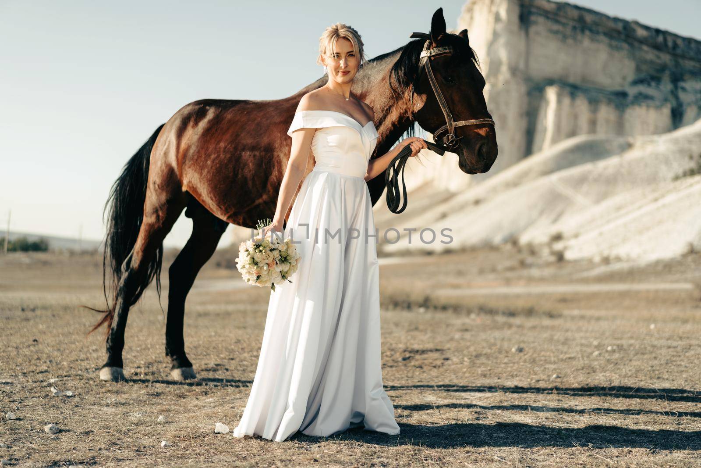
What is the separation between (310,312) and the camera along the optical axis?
332 cm

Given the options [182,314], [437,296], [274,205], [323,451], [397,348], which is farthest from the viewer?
[437,296]

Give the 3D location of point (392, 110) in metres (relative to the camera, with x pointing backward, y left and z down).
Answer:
(-4.02, -0.30, -0.86)

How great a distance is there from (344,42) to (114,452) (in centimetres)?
262

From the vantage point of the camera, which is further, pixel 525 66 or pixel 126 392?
pixel 525 66

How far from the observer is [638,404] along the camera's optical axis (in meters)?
4.25

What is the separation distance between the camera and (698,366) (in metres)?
5.64

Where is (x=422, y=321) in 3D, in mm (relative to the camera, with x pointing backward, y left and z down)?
(-9570, -1198, 1457)

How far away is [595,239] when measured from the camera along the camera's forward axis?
2366 cm

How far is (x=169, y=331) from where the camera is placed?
5.27 metres

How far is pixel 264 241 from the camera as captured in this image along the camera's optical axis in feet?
10.7

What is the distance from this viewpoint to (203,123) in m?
4.98

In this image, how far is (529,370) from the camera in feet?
18.4

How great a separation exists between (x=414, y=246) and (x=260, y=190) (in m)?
32.0

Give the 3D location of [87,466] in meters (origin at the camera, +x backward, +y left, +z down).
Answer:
(-2.84, 1.30, 1.15)

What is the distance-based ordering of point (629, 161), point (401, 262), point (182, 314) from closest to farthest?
1. point (182, 314)
2. point (401, 262)
3. point (629, 161)

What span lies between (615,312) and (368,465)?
10.7 meters

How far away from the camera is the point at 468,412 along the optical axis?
4004 millimetres

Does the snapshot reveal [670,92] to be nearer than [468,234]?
No

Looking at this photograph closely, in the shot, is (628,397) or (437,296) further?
(437,296)

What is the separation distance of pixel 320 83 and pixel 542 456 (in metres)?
2.99

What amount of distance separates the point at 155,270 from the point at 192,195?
102 cm

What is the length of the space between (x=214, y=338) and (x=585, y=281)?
14955 mm
